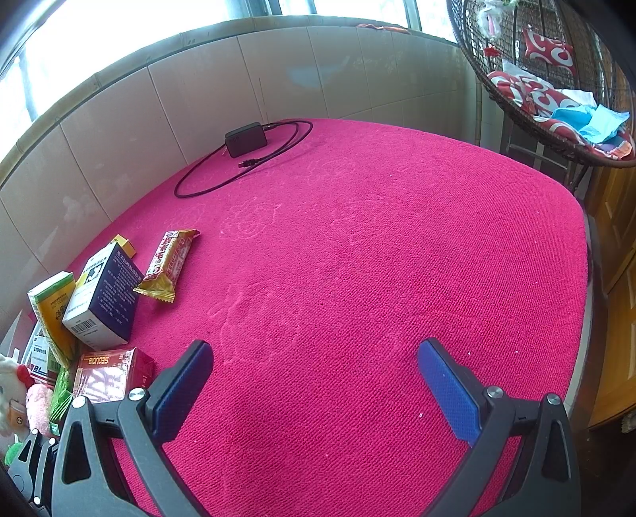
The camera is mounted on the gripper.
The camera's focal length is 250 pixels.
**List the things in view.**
Pink cover, black adapter and cable, wrapped snack, small boxes, gripper fingers, woven chair, cushions, windows

**Is the black charger at (244, 138) more remote from the camera than the spot at (325, 385)?**
yes

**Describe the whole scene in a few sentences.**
A surface covered in bright pink fabric fills most of the view, with a black power adapter and cable near the back and a group of small packages and a wrapped snack on the left. Two dark gripper fingers reach in from the bottom of the frame. Behind the surface are a pale panelled wall and windows, and a woven chair with red-and-white cushions stands at the upper right.

**How far is the spot at (325, 385) to the spot at (333, 144) in m? Use a full sentence.**
In the real scene, the spot at (325, 385) and the spot at (333, 144) are separated by 0.301 m, point to point.

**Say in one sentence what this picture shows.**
A robot gripper is poised over a pink-covered surface that holds a black adapter with a cable, a wrapped snack and several small boxes.

**Looking at this photo, is the candy bar at (168, 265) farther from the camera than the spot at (440, 91)?**
no

**How far apart are the black charger at (244, 138) and the candy bar at (168, 265) in real space, point to point in m? Use a full sentence.**
The real-world distance between the black charger at (244, 138) and the candy bar at (168, 265) is approximately 0.272 m.

